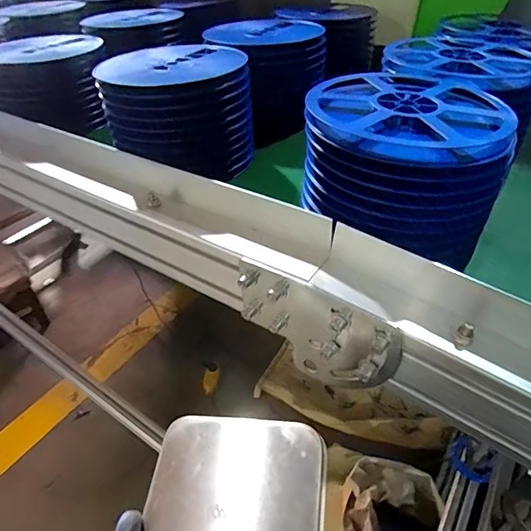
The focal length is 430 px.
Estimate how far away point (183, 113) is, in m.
0.471
